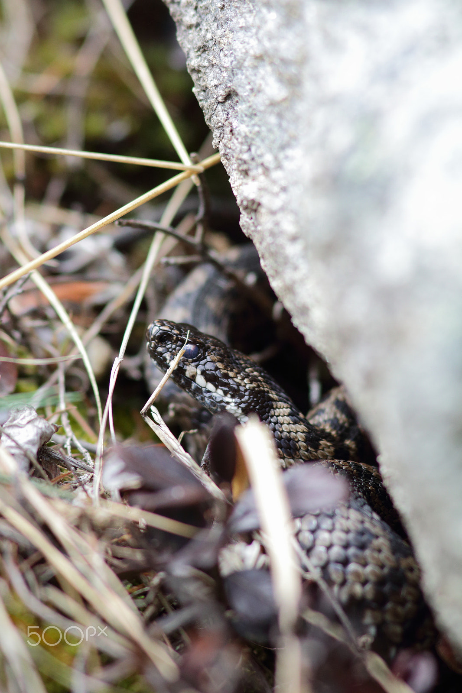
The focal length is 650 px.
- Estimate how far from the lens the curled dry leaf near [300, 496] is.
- 13.9 cm.
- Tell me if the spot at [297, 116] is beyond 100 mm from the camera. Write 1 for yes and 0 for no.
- 1
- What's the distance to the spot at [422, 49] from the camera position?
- 13.7 cm.
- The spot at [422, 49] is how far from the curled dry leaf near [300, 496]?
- 9.8 cm.
